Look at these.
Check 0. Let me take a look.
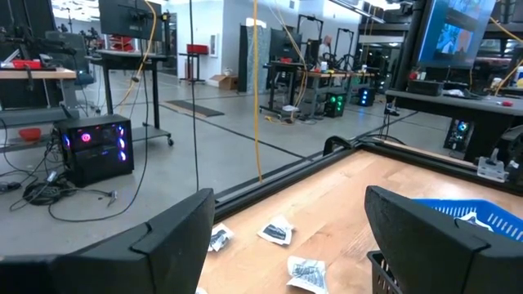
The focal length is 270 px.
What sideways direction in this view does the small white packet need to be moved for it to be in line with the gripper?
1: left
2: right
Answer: 1: left
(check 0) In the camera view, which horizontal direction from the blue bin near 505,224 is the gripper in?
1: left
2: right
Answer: 1: left
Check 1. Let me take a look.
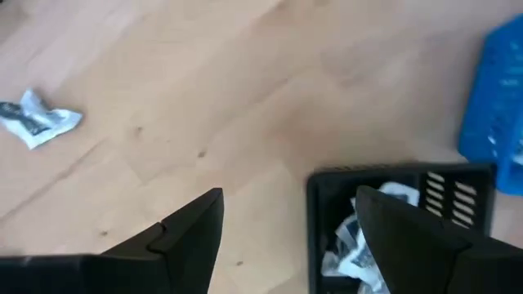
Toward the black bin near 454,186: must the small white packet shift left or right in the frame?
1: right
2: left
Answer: 1: right
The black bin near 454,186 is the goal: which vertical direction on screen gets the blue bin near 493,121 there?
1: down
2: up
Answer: 1: down
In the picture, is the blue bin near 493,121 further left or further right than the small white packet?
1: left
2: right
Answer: 2: right
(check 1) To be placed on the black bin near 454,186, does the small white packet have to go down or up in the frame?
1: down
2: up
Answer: 1: down
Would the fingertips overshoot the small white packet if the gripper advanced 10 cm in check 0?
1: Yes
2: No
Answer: 2: No
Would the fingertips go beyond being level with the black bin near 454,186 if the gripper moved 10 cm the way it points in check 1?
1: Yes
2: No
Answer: 1: Yes
